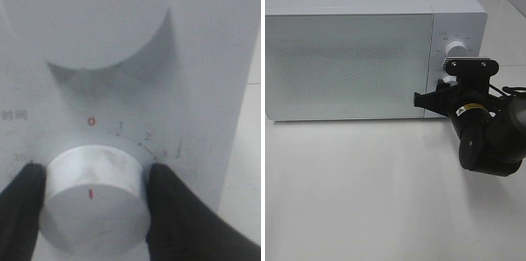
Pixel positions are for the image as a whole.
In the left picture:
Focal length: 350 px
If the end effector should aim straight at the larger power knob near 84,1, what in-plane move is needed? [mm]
3 millimetres left / 65 millimetres up
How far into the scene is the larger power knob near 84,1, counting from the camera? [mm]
76 millimetres
